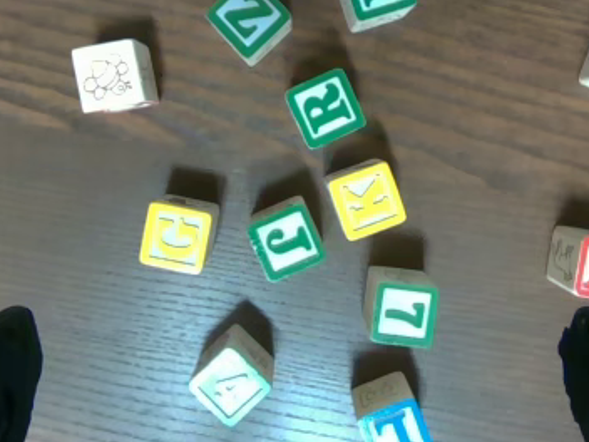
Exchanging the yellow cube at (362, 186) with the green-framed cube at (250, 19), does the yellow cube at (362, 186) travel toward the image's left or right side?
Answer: left
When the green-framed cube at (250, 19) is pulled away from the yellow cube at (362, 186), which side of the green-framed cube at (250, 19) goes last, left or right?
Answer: right
